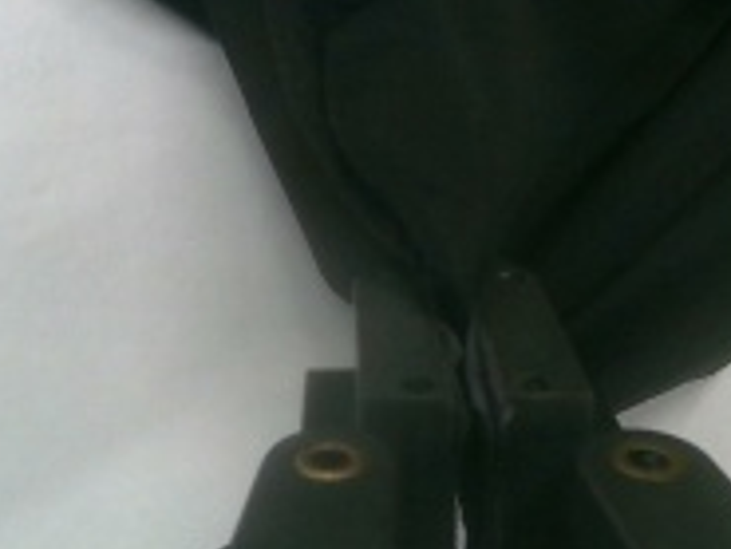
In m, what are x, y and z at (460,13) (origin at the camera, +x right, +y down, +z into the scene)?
(0.014, -0.039, 0.128)

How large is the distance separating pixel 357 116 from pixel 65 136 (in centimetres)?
5.8

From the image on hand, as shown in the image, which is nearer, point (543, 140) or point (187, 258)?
point (543, 140)

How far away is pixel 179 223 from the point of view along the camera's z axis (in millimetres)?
155

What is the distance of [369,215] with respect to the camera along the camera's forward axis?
0.13m

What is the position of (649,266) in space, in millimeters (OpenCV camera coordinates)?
(46, -1, 139)

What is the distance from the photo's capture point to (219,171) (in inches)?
6.30

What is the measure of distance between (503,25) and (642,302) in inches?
1.94

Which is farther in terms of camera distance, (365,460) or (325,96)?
(325,96)

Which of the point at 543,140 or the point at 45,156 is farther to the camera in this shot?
the point at 45,156

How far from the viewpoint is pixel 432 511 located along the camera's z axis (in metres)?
0.08

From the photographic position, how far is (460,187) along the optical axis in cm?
12.4

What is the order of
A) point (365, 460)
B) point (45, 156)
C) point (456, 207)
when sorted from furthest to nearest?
point (45, 156) → point (456, 207) → point (365, 460)

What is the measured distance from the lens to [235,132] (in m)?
0.16

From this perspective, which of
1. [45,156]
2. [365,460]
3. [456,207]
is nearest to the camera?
[365,460]

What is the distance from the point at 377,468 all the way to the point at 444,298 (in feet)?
0.13

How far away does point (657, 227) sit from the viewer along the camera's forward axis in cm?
13.8

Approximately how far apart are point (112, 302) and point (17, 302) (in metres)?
0.01

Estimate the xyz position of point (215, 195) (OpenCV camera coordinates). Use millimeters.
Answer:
(-28, -15, 158)

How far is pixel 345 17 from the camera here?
0.457ft

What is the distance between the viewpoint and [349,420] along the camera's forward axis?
0.09 m

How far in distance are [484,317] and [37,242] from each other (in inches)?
3.44

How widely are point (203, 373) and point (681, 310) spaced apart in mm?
81
